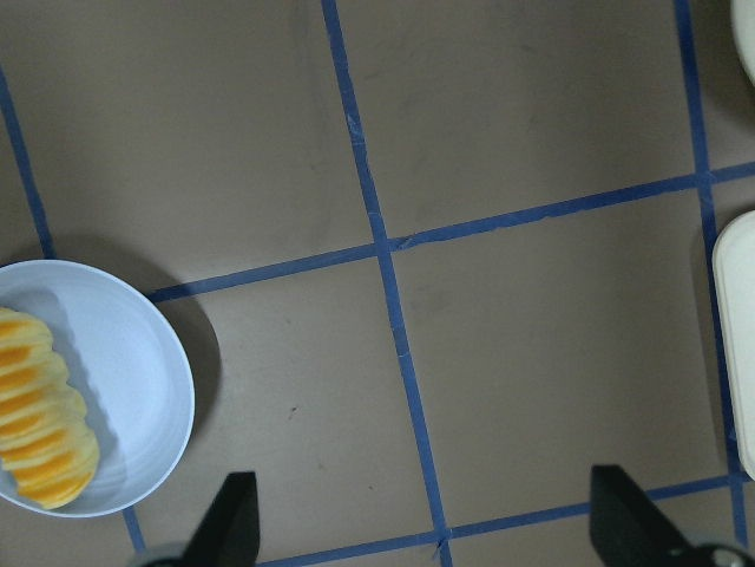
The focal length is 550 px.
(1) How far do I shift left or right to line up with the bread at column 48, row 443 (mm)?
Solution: 250 mm left, approximately.
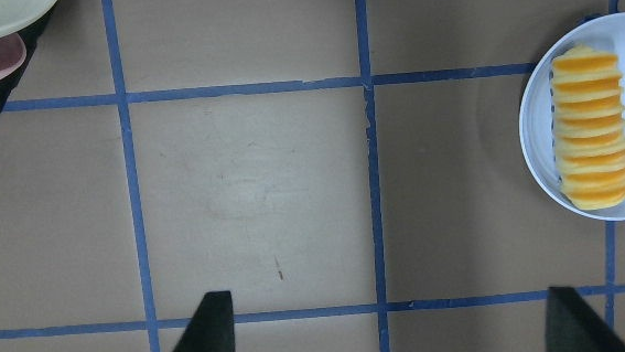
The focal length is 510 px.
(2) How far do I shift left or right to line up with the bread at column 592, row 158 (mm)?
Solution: 209 mm right, approximately.
